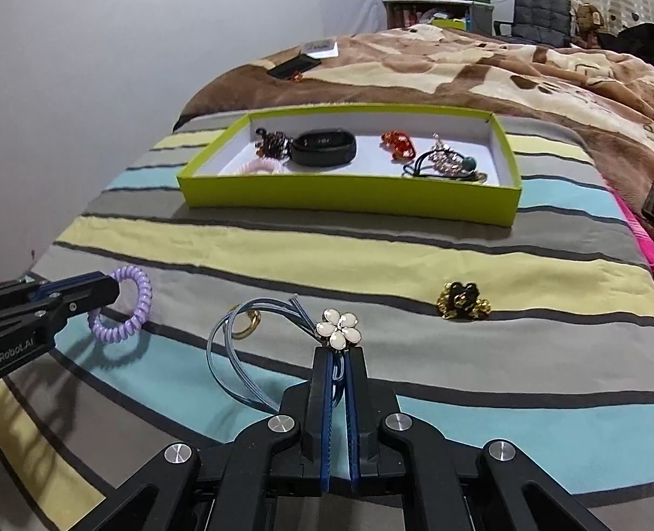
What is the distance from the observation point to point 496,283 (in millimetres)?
175

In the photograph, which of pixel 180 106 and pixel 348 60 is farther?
pixel 180 106

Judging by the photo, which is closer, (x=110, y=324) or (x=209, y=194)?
(x=110, y=324)

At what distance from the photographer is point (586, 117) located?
47.8cm

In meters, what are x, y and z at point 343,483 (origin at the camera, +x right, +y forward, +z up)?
(0.006, 0.115, -0.090)

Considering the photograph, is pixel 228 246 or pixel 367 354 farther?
pixel 228 246

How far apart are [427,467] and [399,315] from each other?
11.6 centimetres

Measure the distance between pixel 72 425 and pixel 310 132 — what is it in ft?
1.04

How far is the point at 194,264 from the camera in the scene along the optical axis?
0.23m

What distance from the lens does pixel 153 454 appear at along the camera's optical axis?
0.426 feet

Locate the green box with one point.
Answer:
(348,193)

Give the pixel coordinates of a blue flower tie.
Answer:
[337,328]

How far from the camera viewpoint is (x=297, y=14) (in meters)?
1.55

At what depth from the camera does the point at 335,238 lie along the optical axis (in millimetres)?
222

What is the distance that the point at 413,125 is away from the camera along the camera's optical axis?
31.8 cm

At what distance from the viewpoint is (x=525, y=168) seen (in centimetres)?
26.1

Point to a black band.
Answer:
[324, 148]

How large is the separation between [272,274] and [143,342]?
0.309 ft

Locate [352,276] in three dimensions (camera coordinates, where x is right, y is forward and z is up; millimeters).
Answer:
(15, 197, -6)

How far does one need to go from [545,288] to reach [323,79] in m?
0.79
